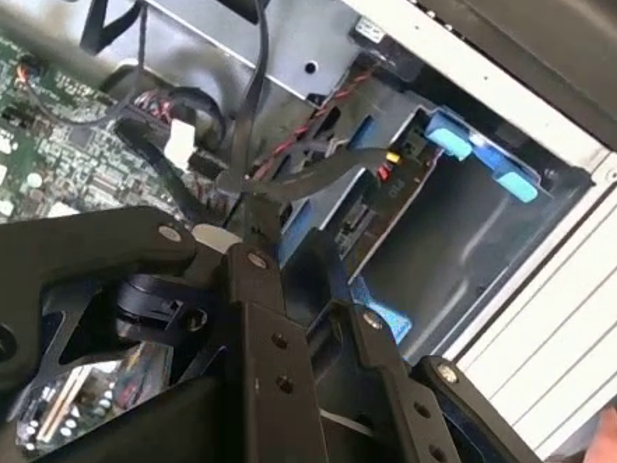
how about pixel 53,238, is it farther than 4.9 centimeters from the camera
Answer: yes
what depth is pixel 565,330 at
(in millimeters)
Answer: 453
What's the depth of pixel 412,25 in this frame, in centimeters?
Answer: 17.0
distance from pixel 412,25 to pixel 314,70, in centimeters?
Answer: 7.6
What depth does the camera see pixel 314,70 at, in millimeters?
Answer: 241
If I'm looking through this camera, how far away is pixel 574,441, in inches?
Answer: 28.9
